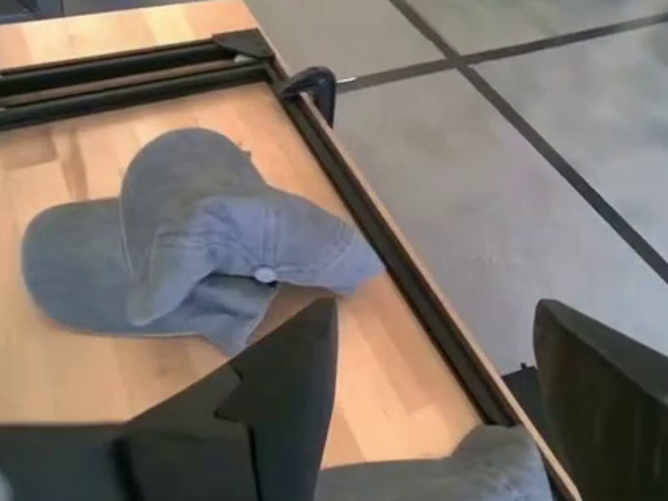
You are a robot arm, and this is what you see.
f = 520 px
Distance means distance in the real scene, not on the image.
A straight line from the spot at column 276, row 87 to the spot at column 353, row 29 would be 6.3 feet long.
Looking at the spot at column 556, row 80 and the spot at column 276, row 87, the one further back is the spot at column 556, row 80.
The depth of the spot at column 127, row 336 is 1.4 feet.
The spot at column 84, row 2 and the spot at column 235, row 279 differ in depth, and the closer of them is the spot at column 235, row 279.
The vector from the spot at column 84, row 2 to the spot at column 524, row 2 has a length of 7.1 feet.
